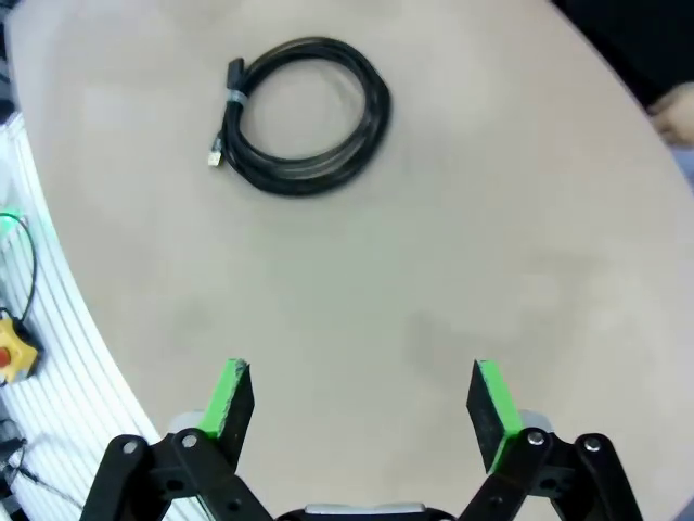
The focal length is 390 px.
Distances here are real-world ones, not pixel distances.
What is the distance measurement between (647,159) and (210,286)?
449mm

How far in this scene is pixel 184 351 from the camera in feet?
1.066

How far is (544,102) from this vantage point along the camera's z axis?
1.048 ft

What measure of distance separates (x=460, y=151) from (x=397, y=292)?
13.5 cm

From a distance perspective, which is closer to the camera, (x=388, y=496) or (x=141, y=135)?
(x=388, y=496)

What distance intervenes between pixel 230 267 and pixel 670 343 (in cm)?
43.7

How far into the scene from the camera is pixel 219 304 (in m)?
0.326

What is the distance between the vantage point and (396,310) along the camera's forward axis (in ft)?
1.038

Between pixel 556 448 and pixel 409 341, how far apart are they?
0.224 metres

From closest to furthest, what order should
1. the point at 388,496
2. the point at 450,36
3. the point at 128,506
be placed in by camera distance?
the point at 128,506 → the point at 388,496 → the point at 450,36

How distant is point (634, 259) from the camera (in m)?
0.305

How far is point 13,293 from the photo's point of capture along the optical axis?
0.499 metres

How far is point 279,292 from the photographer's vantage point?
0.323 meters

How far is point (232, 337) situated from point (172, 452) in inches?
9.45

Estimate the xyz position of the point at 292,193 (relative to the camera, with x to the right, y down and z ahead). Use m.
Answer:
(-0.046, -0.064, 0.321)

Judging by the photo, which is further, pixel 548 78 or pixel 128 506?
pixel 548 78

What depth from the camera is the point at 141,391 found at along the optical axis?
32.5 centimetres

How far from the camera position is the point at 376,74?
32.0cm

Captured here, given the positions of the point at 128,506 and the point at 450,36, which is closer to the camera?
the point at 128,506

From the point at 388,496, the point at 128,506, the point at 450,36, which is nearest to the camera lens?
the point at 128,506

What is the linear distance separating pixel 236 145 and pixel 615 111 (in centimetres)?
37.8

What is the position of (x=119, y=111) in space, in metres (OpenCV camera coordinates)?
(-0.244, -0.170, 0.346)

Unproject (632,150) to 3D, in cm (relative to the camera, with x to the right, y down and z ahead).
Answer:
(29.0, -12.2, 31.1)
